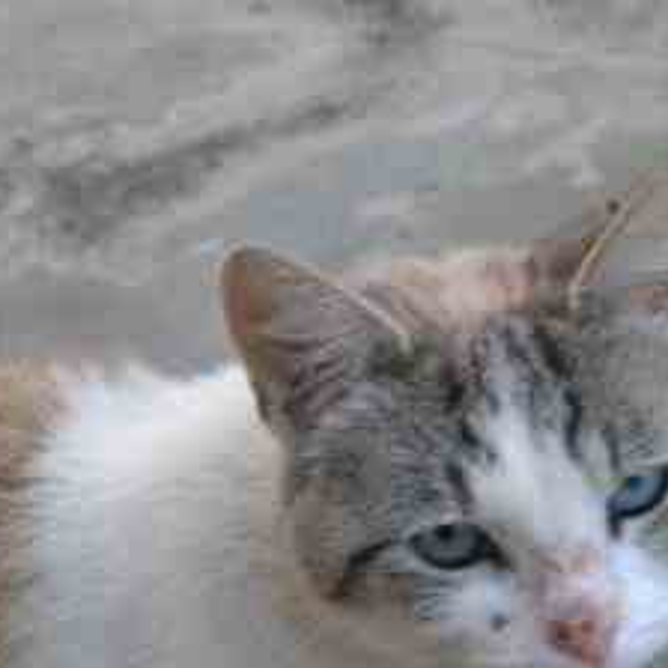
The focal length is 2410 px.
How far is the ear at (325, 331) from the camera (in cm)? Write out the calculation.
Edge pixels: (233, 251), (347, 391)
Physical size ≈ 4.3 cm
Apparent size = √((347 − 233)² + (391 − 251)²) = 181 px
Distance from the camera = focal length × physical size ÷ apparent size = 2410 × 4.3 ÷ 181 = 57.3 cm
